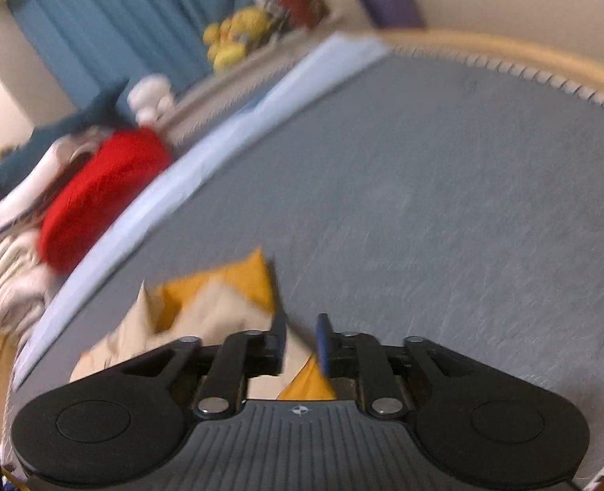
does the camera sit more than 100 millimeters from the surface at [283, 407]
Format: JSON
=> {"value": false}
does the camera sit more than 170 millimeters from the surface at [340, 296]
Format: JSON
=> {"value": true}
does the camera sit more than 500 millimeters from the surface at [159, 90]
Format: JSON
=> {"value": true}
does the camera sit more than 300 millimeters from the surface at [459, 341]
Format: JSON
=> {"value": false}
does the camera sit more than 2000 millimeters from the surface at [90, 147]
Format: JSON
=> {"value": false}
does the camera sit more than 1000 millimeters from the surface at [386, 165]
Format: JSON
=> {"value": false}
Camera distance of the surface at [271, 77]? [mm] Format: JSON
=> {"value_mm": 1160}
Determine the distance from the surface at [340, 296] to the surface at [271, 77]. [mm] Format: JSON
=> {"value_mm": 1184}
